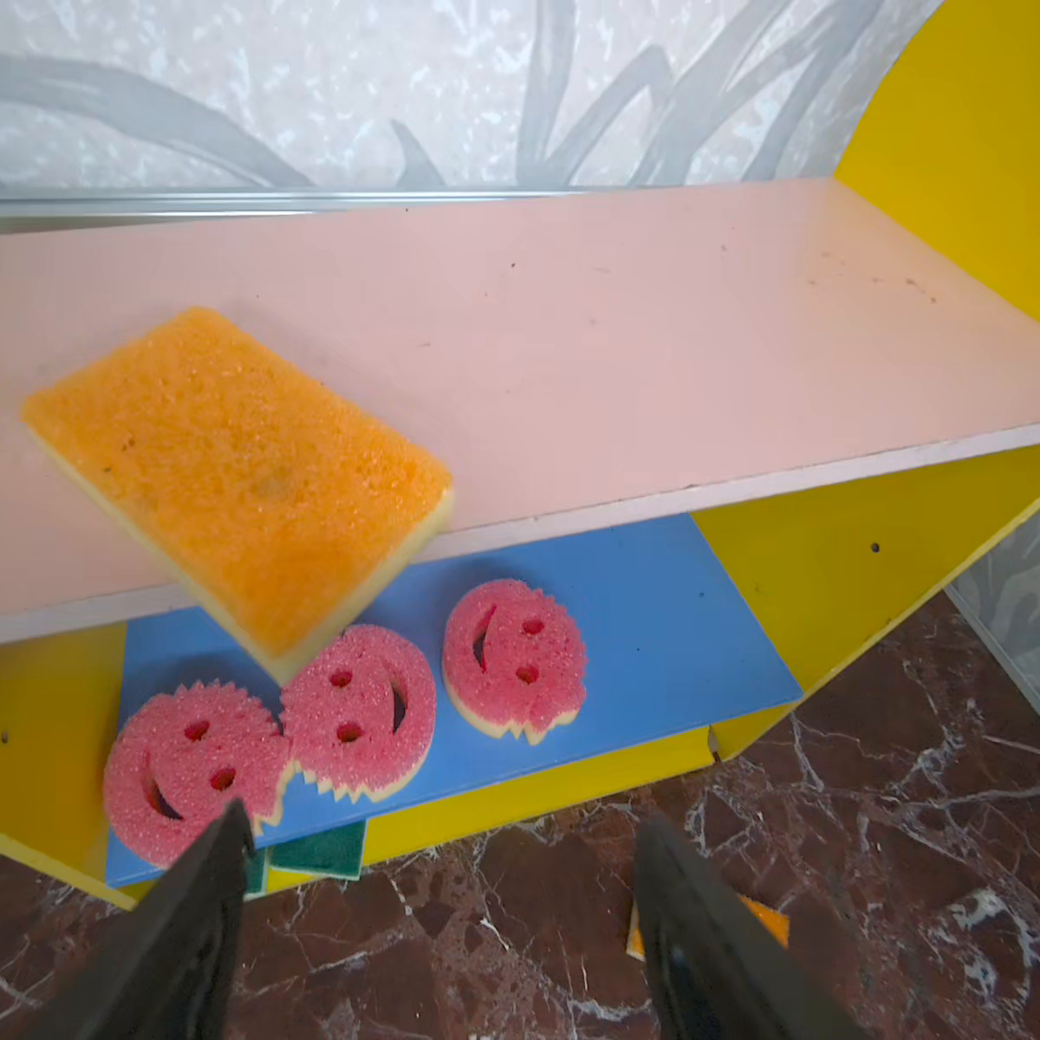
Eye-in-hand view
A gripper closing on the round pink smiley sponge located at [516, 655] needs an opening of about 0.099 m.
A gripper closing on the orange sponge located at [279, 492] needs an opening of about 0.067 m.
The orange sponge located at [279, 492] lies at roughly 0.160 m from the camera.
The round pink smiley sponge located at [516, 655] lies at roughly 0.405 m from the camera.
